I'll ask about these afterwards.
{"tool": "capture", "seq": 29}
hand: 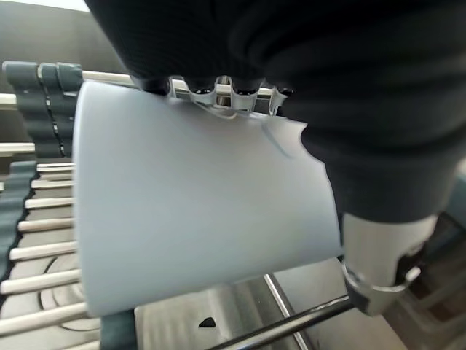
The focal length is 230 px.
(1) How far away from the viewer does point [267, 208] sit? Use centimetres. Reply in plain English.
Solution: Roughly 8.5 cm from the viewpoint.
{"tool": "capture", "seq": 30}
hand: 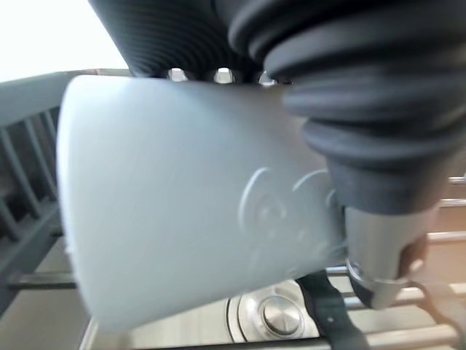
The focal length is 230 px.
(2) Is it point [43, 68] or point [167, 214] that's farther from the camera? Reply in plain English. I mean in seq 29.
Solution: Point [43, 68] is further away.
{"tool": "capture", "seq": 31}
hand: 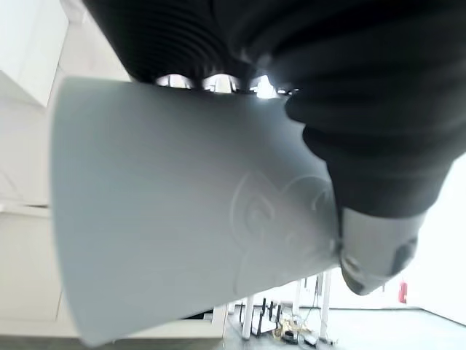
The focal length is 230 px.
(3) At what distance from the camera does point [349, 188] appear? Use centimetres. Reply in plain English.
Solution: That's 6.9 cm.
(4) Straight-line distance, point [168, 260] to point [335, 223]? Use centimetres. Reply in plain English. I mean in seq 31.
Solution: I'd say 6.3 cm.
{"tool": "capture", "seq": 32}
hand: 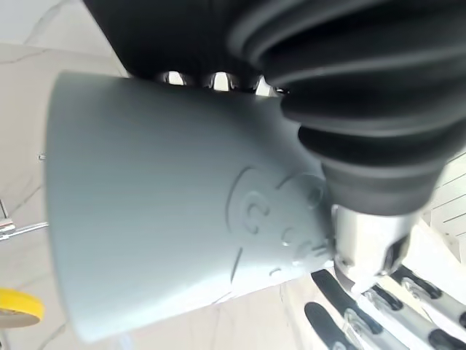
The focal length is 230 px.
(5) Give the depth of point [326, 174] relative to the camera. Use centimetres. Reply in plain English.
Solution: Somewhere near 7.5 cm.
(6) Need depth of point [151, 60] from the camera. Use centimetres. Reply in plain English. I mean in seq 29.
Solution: 6.7 cm.
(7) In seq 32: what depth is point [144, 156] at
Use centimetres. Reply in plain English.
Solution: Close to 6.6 cm.
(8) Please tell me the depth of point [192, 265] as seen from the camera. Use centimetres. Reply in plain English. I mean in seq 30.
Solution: Its depth is about 7.1 cm.
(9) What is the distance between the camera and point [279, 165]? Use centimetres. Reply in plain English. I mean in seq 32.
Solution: I'd estimate 8.3 cm.
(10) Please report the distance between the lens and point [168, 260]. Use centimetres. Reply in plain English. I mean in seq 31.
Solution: 7.1 cm or so.
